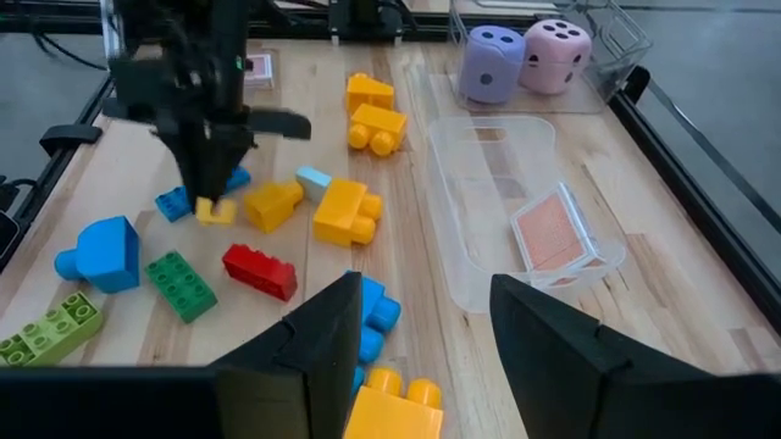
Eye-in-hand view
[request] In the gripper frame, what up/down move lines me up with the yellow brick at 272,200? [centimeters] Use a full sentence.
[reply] The gripper's vertical error to the yellow brick at 272,200, expressed in its own frame, is 6.5cm down.
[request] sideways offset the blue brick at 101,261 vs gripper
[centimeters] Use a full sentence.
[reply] I need to move sideways to line up with the blue brick at 101,261, and the move is 26.1cm left.
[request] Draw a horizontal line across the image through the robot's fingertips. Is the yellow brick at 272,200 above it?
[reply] Yes.
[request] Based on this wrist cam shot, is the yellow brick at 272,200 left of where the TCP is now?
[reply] Yes
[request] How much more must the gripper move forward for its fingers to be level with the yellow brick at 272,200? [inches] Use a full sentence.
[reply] Projected onto the approach axis, the distance from the fingertips to the yellow brick at 272,200 comes to 11.3in.
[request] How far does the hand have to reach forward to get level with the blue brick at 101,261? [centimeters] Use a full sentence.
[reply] Looking down the gripper's axis, the fingertips are behind the blue brick at 101,261 by 21.1cm.
